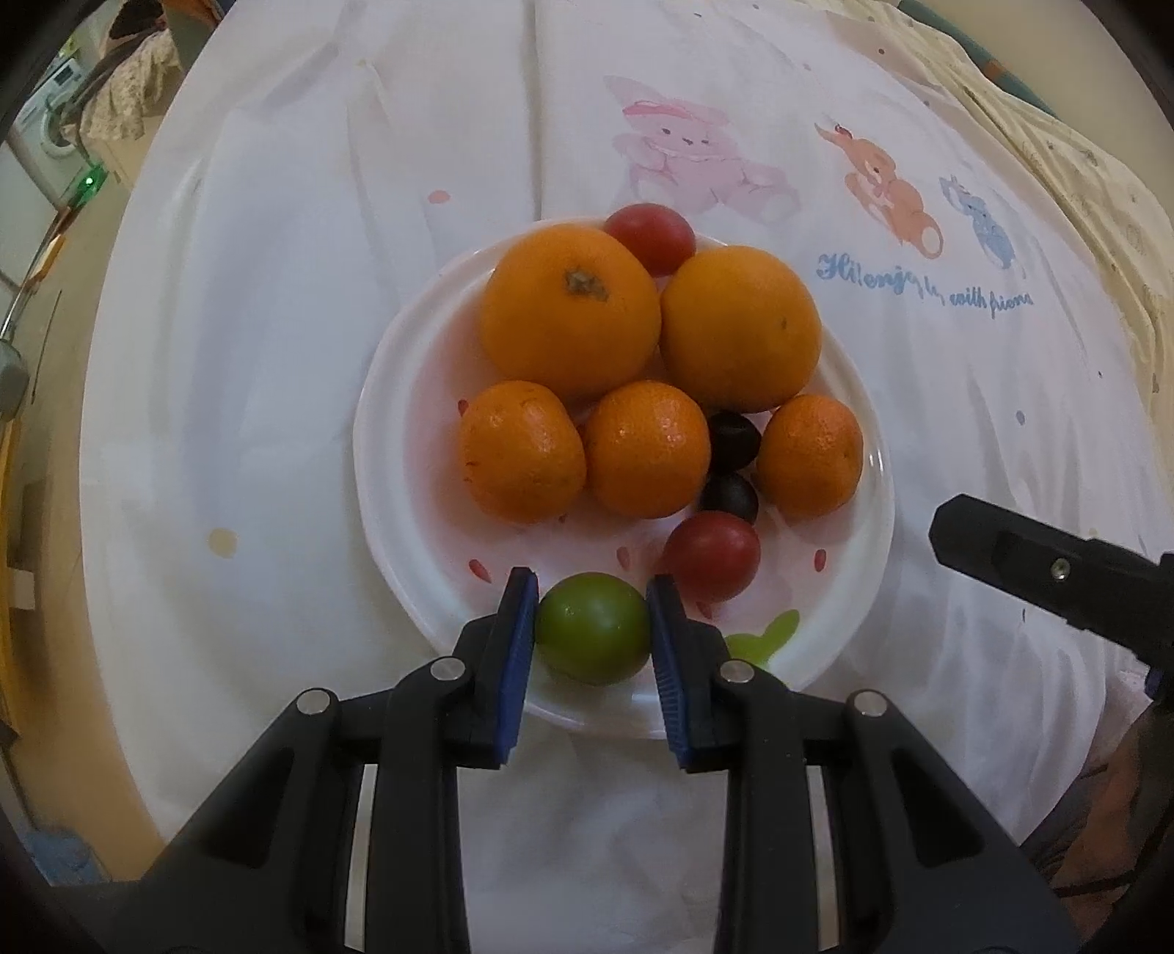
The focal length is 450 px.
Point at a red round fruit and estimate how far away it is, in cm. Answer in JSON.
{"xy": [711, 555], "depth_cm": 13.4}
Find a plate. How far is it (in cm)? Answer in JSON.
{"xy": [446, 558], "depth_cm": 13.0}
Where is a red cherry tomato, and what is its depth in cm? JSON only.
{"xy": [650, 230], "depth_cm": 15.1}
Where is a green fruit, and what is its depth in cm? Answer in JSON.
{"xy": [593, 637], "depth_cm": 10.3}
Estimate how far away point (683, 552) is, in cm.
13.8
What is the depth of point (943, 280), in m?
0.225
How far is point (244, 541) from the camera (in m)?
0.117
